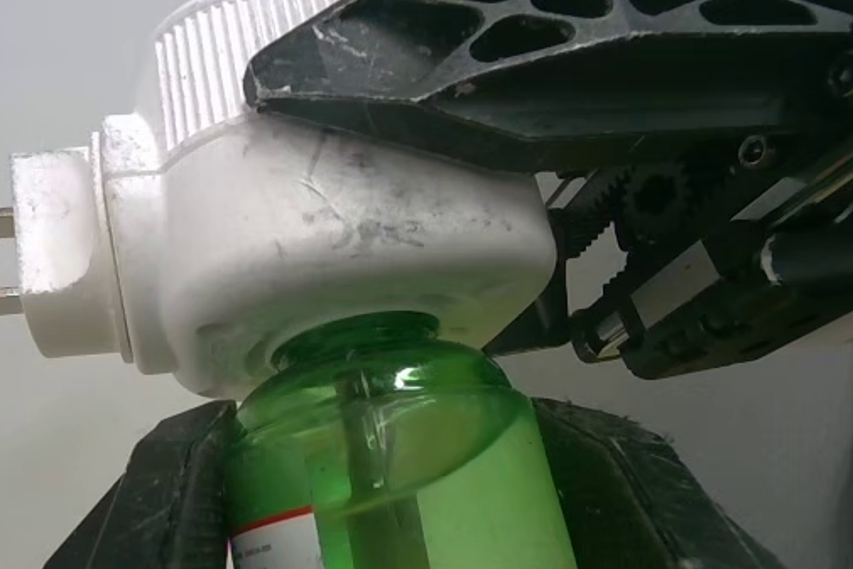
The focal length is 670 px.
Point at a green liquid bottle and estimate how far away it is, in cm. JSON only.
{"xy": [389, 512], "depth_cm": 7.2}
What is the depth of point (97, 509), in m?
0.070
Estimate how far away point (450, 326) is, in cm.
8.9
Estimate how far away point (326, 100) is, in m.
0.078
